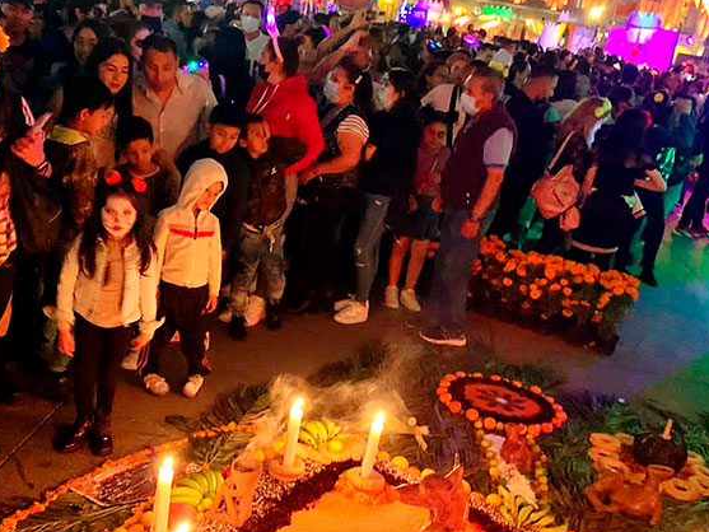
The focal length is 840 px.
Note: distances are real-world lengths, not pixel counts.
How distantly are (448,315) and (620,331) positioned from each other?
1780mm

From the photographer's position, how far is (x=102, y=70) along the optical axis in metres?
4.50

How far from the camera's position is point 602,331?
6.62 m

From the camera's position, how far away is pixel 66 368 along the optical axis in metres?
4.67

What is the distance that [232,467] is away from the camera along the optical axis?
3.64 m

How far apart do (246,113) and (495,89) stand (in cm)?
174

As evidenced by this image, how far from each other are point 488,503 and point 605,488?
0.63m

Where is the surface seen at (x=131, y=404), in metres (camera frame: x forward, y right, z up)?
(4.58, -1.24, -0.77)

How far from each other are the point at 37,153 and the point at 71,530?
1.59 metres

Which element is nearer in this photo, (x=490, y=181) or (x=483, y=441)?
(x=483, y=441)

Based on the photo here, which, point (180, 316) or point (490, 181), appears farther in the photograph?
point (490, 181)

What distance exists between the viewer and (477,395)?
17.8 feet

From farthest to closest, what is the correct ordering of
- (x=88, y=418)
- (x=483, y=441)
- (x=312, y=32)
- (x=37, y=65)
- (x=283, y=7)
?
(x=283, y=7)
(x=312, y=32)
(x=37, y=65)
(x=483, y=441)
(x=88, y=418)

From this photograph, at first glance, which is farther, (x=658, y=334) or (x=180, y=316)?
(x=658, y=334)

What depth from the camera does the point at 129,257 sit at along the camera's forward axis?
151 inches

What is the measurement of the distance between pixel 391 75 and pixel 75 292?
3.13 m

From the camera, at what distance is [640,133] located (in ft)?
23.9

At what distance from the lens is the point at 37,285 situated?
14.9 feet

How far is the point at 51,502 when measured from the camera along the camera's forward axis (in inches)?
141

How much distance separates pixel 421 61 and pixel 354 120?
486 centimetres

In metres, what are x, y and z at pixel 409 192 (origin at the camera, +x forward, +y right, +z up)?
(6.32, 0.40, 0.55)

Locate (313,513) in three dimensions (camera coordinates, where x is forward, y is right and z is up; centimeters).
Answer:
(388, -19, -114)

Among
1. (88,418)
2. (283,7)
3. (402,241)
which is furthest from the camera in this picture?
(283,7)
